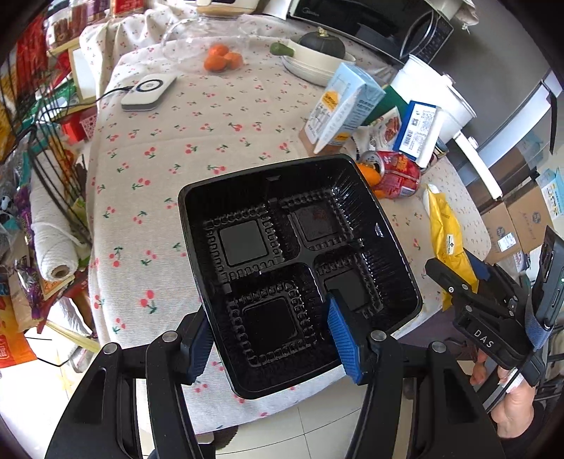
Q1. need distance the black four-compartment food tray at (x=300, y=272) to the cherry-print tabletop at (x=169, y=170)
A1. It's about 16.0cm.

Q2. delta depth the cherry-print tabletop at (x=169, y=170) vs the spot at (x=215, y=233)?
A2. Around 6.0cm deeper.

Q3. Compute the norm of the vector from the spot at (x=202, y=335) to the spot at (x=215, y=233).
A3. It's about 6.4cm.

Q4. Tell me the distance between the camera and the black four-compartment food tray at (x=300, y=272).
A4. Roughly 12.1cm.

Q5. Estimate the distance between the camera and the spot at (x=157, y=242).
A5. Roughly 15.7cm.

Q6. Check whether the spot at (x=301, y=128) lies at a greater depth than the spot at (x=202, y=335). (yes/no)
A6. Yes

Q7. what depth is the spot at (x=393, y=185) at
A7. Looks like 24.0cm.

Q8. What's the range from the camera to the spot at (x=343, y=308)?
A8. About 9.3cm.

